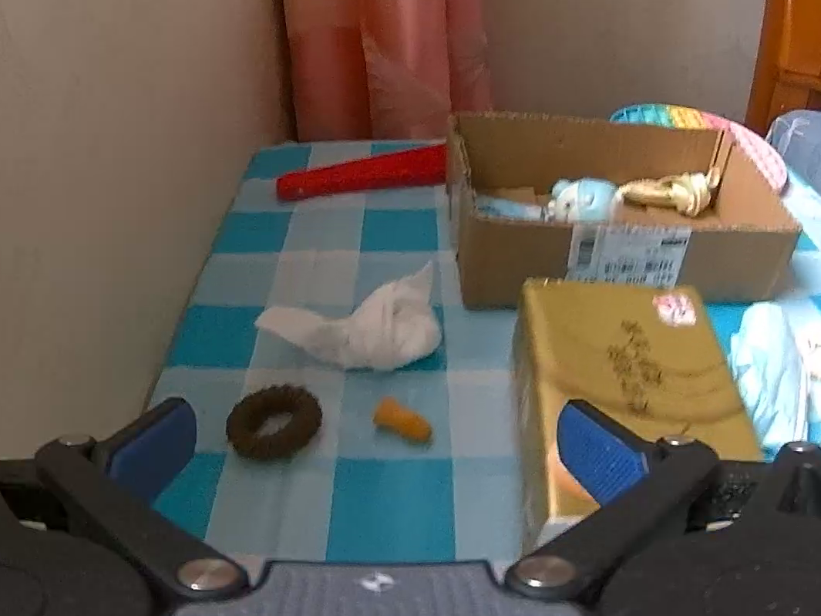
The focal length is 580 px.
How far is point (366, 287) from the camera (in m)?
0.366
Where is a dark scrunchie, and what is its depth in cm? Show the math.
Position in the image: (282, 399)
Opposite edges: (226, 425), (321, 419)
Size in pixels = √((321 − 226)² + (425 − 419)²) = 95 px
True size ≈ 4.6 cm
Depth = focal length × true size / size in pixels = 580 × 4.6 / 95 = 28.1 cm
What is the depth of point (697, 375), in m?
0.209
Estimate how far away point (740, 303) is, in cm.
32.9
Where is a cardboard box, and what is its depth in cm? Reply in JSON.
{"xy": [731, 254], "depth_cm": 30.3}
